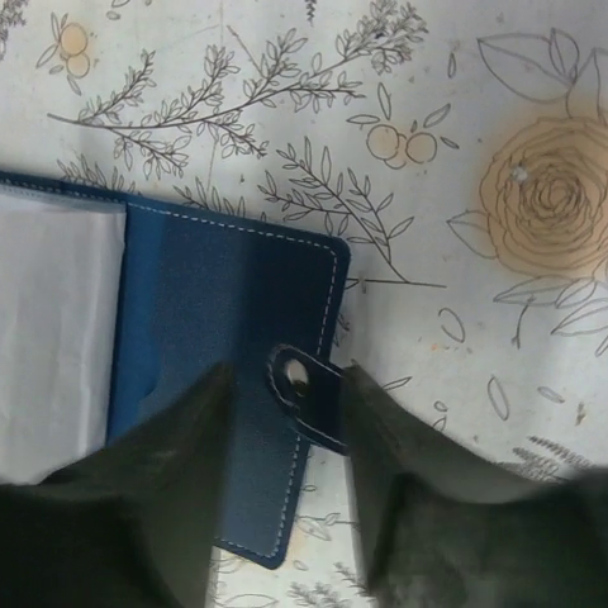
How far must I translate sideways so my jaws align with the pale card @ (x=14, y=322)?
7.8 centimetres left, roughly.

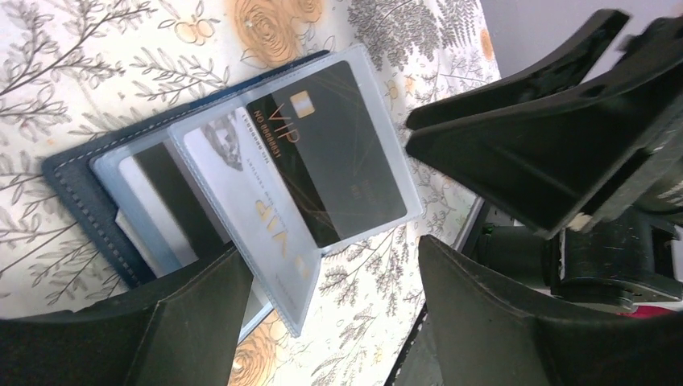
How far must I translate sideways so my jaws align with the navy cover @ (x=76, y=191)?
8.9 centimetres left, roughly.

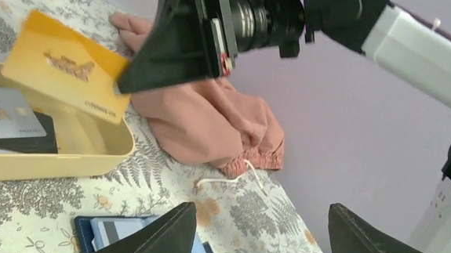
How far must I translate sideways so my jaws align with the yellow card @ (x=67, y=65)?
15.0 centimetres left, roughly.

